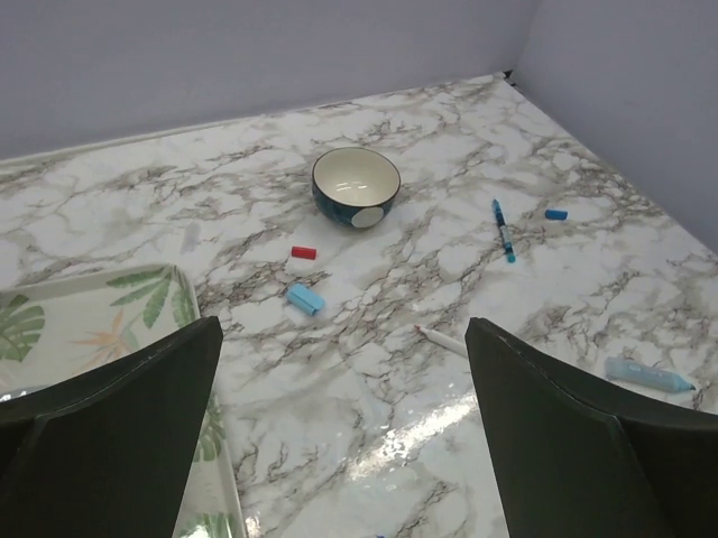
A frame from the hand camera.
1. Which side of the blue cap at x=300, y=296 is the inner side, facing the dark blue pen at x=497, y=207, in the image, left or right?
right
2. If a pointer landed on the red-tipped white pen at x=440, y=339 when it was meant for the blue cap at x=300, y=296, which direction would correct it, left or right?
left
